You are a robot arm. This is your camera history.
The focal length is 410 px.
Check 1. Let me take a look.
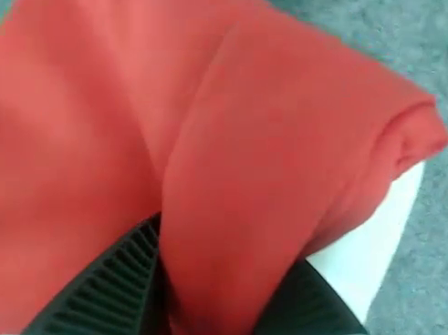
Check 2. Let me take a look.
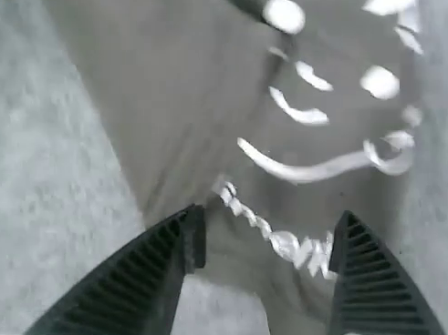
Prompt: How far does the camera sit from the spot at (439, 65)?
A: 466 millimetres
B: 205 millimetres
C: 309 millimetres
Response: B

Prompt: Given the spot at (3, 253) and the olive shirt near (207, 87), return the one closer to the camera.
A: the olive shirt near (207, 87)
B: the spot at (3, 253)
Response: A

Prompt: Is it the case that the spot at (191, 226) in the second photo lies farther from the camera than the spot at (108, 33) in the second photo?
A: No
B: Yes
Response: A

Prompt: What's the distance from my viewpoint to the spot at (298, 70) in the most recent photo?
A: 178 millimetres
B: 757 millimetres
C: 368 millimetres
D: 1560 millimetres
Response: A

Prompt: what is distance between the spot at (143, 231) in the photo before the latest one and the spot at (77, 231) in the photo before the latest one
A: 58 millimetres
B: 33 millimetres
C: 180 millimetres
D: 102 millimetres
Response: B

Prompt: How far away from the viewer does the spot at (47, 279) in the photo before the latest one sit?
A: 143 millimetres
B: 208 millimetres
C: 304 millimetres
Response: A

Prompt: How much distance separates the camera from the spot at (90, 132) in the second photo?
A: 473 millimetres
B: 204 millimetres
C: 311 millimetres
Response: B

